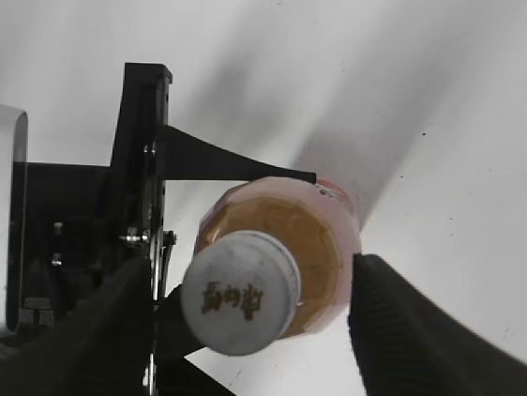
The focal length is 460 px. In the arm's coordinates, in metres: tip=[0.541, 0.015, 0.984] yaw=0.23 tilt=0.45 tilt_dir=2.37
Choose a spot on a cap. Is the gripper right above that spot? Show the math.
Cap: pixel (241, 305)
Spot straight below the gripper: (252, 291)
Gap right in the image ≈ -0.002 m
Gap up in the image ≈ -0.003 m
Image right, in the arm's axes = (cos(yaw), sin(yaw)) = (cos(0.23), sin(0.23)) = (0.974, 0.228)
Image up, in the arm's axes = (-sin(yaw), cos(yaw)) = (-0.228, 0.974)
Move = gap right × image right + gap up × image up = -0.002 × (0.974, 0.228) + (-0.003) × (-0.228, 0.974) = (-0.001, -0.003) m
New position = tip + move = (0.541, 0.015) + (-0.001, -0.003) = (0.540, 0.012) m
Distance to move = √((-0.001)² + (-0.003)²) = 0.003 m
Lined up (within 0.02 m)? 0.003 < 0.02, so yes
